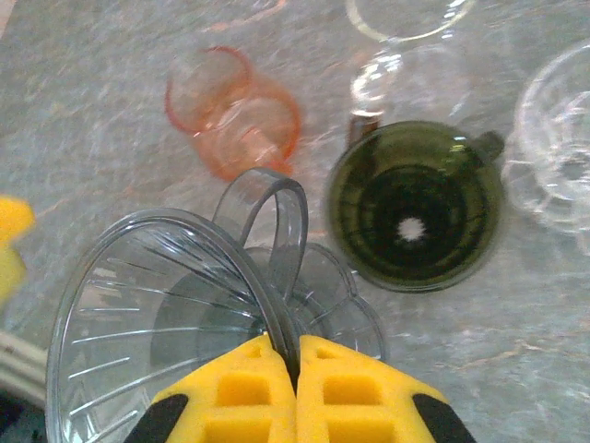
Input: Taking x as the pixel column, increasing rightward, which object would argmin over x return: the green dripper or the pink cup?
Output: the pink cup
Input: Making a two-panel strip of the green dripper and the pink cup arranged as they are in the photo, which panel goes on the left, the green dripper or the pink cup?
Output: the pink cup
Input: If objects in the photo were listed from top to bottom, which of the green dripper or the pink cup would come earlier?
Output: the pink cup
